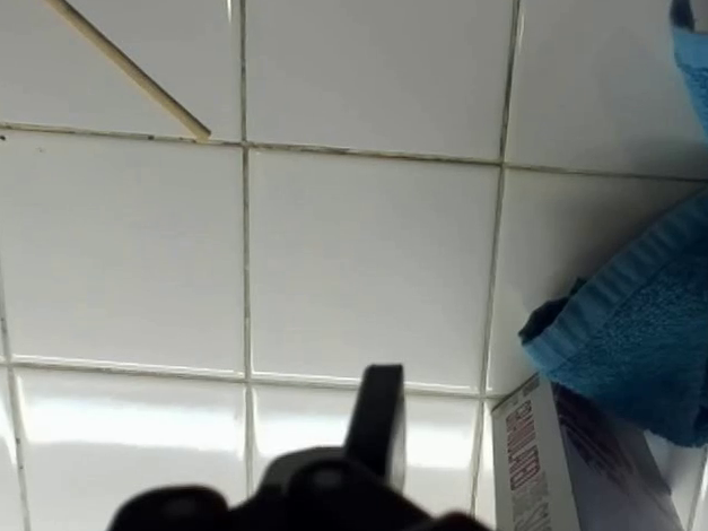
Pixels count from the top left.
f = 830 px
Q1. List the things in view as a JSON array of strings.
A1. ["white tiled surface", "thin tan stick", "blue cloth", "box with red lettering", "black gripper parts"]

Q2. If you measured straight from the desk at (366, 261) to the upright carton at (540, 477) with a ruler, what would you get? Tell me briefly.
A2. My estimate is 13.2 centimetres.

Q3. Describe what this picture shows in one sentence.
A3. A white tiled surface is seen with a thin tan stick at the upper left, blue cloth along the right side, a box with red lettering at the lower right, and blurry black gripper parts at the bottom.

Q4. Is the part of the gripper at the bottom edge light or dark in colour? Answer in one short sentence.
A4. It is dark.

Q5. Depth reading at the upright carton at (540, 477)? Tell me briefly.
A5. About 28.9 centimetres from the camera.

